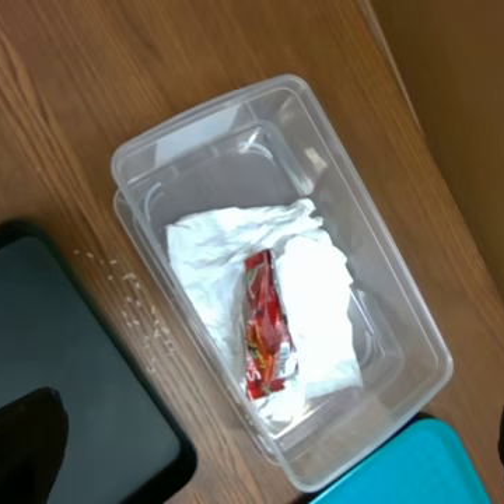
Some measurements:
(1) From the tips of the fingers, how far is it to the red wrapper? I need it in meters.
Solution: 0.327 meters
